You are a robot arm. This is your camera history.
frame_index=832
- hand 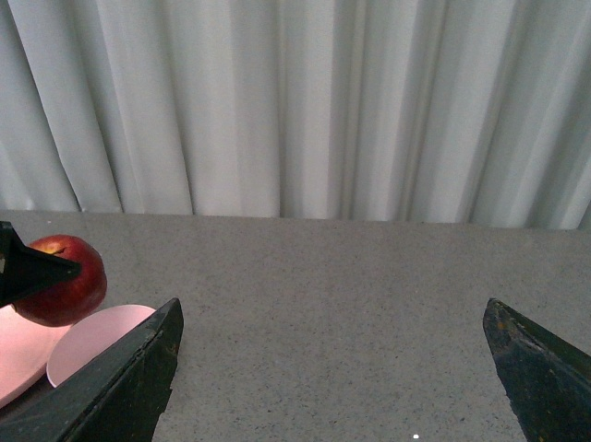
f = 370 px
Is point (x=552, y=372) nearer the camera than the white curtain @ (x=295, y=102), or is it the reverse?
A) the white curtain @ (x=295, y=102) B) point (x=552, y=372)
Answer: B) point (x=552, y=372)
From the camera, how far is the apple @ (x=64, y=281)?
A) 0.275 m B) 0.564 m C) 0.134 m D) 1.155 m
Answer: A) 0.275 m
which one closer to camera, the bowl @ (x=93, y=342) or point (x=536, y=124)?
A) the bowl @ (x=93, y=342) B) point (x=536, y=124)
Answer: A) the bowl @ (x=93, y=342)
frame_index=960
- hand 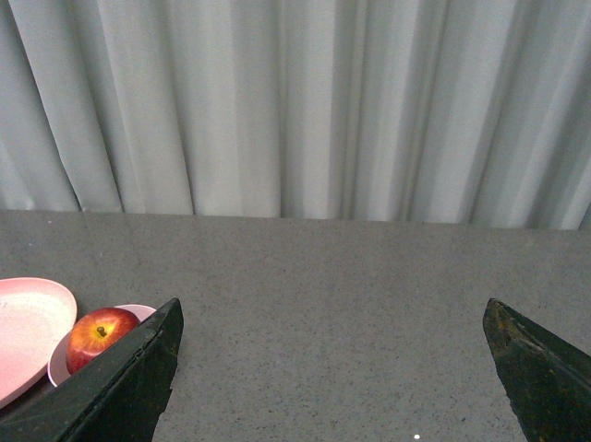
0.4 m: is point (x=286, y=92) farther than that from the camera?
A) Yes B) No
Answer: A) Yes
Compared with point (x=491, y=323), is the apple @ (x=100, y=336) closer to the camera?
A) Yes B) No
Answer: B) No
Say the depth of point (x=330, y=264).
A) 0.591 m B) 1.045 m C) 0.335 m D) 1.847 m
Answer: A) 0.591 m
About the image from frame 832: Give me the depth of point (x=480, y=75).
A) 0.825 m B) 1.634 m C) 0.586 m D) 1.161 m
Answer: C) 0.586 m
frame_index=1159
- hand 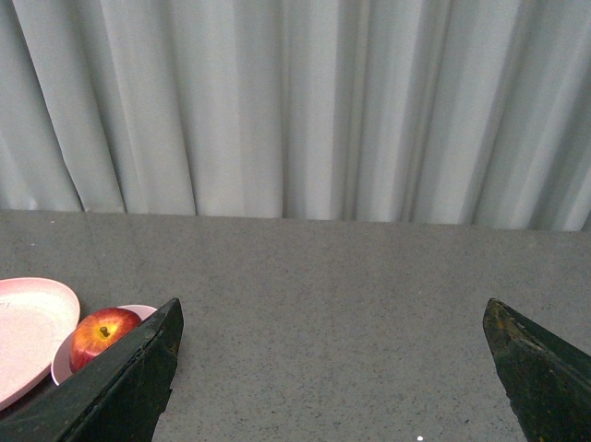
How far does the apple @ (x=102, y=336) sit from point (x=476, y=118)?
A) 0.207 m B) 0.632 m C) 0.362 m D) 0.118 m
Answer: B) 0.632 m
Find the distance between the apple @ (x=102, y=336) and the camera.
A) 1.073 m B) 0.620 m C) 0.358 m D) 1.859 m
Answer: C) 0.358 m
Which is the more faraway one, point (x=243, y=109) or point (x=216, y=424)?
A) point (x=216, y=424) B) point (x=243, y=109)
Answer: B) point (x=243, y=109)
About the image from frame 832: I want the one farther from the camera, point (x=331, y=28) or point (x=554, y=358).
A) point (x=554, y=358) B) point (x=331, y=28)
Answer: B) point (x=331, y=28)
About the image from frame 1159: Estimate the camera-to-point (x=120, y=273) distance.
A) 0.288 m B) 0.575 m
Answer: B) 0.575 m
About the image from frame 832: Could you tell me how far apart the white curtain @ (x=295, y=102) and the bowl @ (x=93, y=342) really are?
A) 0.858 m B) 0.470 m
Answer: B) 0.470 m
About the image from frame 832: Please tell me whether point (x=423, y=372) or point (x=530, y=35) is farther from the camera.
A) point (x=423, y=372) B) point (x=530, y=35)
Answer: B) point (x=530, y=35)
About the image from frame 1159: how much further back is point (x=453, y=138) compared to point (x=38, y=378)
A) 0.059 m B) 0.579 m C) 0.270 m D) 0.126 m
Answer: C) 0.270 m
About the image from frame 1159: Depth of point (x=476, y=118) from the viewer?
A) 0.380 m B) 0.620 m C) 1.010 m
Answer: B) 0.620 m
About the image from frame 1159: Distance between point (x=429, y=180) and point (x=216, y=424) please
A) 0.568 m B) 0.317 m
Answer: A) 0.568 m
